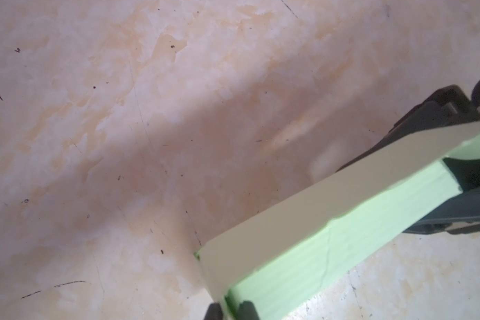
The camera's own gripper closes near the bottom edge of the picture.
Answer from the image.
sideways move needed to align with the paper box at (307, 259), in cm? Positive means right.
3.6
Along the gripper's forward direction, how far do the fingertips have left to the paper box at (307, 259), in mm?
21
